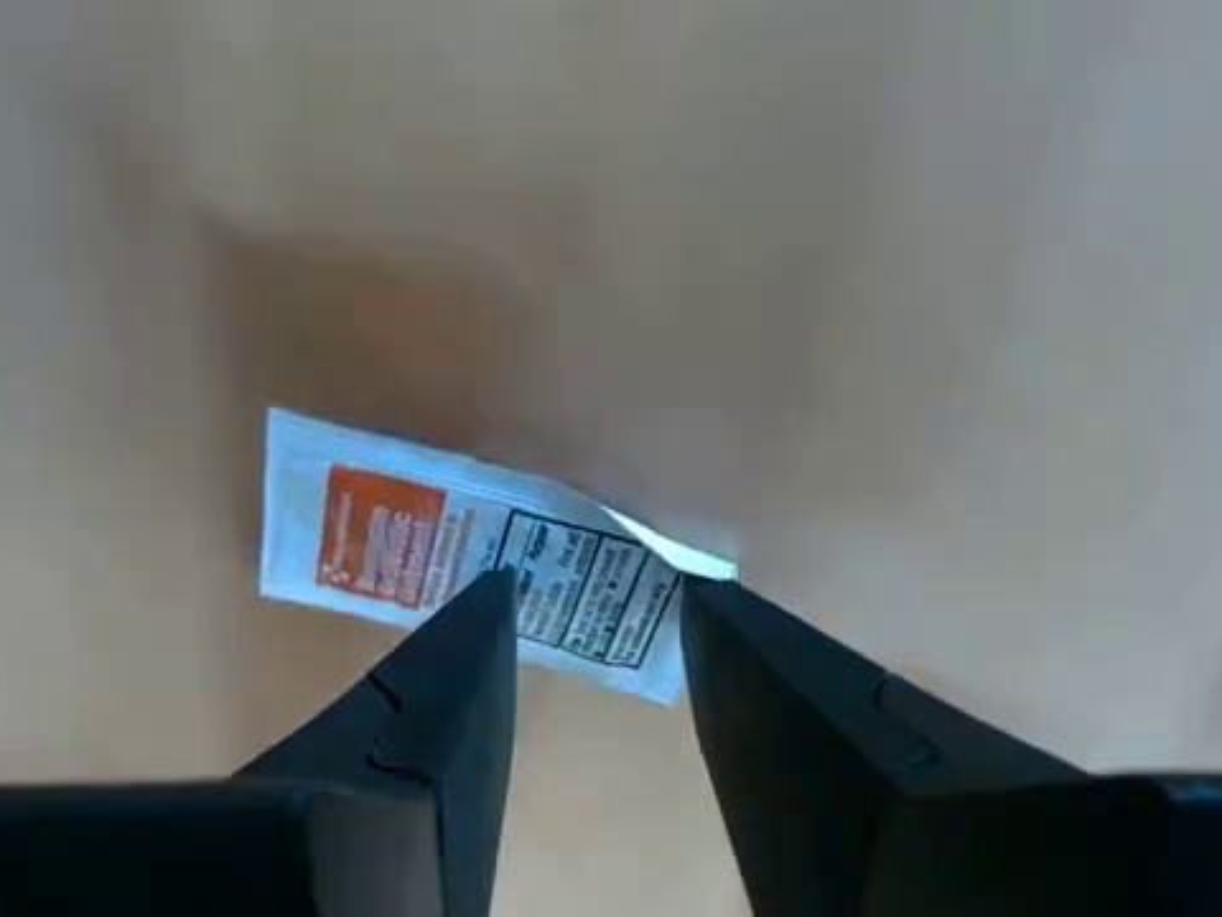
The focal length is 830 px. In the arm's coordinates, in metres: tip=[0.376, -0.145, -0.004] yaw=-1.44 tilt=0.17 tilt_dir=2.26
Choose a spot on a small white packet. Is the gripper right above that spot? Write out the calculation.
Small white packet: at (464, 551)
Spot straight below the gripper: (610, 598)
Offset right in the image ≈ -0.019 m
Offset up in the image ≈ 0.006 m
Image right, in the arm's axes = (cos(yaw), sin(yaw)) = (cos(-1.44), sin(-1.44)) = (0.130, -0.991)
Image up, in the arm's axes = (-sin(yaw), cos(yaw)) = (0.991, 0.130)
Move = offset right * image right + offset up * image up = -0.019 * (0.130, -0.991) + 0.006 * (0.991, 0.130) = (0.003, 0.020) m
Target = tip + move = (0.376, -0.145) + (0.003, 0.020) = (0.379, -0.125) m
Length of the move = sqrt(0.003^2 + 0.020^2) = 0.02022 m
Lined up (within 0.02 m)? 0.02022 >= 0.02, so no
